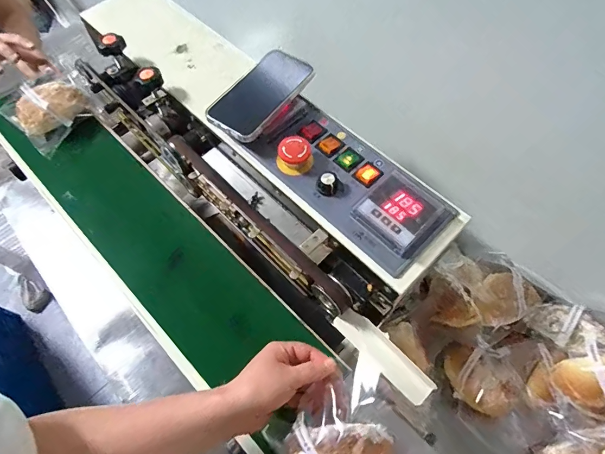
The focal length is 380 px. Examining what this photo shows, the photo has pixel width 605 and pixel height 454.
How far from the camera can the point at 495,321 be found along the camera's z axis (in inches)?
21.92

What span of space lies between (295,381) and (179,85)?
1.404 feet

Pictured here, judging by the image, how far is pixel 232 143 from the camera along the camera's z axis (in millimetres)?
485

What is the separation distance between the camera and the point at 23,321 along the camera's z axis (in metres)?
1.400

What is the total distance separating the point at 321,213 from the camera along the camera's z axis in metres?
0.452

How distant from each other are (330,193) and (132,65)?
1.191ft

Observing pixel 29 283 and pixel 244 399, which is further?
pixel 29 283

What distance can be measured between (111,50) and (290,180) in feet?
1.054

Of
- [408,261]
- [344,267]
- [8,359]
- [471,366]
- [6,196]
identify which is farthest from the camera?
[8,359]

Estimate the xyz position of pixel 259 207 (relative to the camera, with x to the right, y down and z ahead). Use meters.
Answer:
(-0.056, -0.025, 0.490)

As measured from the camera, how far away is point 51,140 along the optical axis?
0.619 meters

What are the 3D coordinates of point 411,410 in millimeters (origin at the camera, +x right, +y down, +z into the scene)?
(147, 247, 515)

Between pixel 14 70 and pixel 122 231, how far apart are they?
2.031 feet

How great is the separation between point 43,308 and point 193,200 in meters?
1.034

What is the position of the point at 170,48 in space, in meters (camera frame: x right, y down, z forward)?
(-0.200, -0.271, 0.578)

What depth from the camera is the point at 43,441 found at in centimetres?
31.2

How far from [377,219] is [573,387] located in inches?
14.32

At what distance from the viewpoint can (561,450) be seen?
51.6 centimetres

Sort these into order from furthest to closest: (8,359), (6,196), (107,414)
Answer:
1. (8,359)
2. (6,196)
3. (107,414)

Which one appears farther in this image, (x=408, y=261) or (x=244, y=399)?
(x=408, y=261)

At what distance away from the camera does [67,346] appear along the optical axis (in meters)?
1.404

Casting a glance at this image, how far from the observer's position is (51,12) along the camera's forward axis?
1965mm
